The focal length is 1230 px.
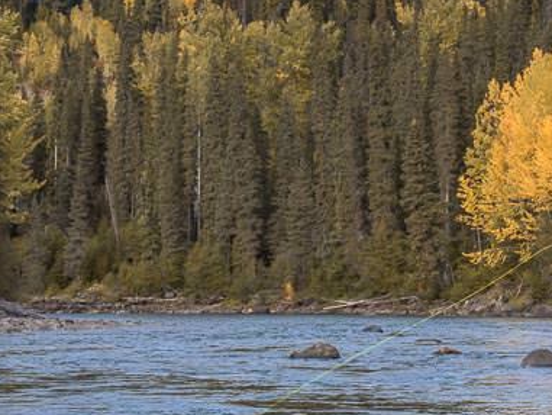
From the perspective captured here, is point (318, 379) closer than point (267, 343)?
Yes

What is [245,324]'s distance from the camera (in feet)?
194

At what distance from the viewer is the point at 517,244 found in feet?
231

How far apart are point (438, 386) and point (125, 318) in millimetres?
44836

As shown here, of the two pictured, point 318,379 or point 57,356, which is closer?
point 318,379

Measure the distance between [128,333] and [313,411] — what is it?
29.6 m

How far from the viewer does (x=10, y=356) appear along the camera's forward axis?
3291cm

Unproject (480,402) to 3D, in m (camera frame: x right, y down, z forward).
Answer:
(3.62, 3.46, 21.53)

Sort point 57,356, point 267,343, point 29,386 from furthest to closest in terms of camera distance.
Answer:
point 267,343
point 57,356
point 29,386

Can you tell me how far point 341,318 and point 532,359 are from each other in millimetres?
35927

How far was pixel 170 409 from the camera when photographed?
801 inches

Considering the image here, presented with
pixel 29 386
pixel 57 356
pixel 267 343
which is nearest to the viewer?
pixel 29 386

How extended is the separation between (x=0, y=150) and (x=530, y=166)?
27.6 m

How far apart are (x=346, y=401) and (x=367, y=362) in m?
9.93

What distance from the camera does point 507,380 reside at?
25.7 meters

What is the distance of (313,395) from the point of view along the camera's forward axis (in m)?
23.0

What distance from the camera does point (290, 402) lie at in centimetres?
2169

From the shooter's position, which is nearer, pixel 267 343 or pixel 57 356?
pixel 57 356

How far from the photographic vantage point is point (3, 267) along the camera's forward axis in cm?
6266

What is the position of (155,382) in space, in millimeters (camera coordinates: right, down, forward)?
(-2511, 3652, 25643)

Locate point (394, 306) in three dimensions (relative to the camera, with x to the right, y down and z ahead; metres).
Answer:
(7.25, 6.05, 74.49)

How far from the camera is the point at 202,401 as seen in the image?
856 inches

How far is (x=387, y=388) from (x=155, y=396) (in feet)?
16.1
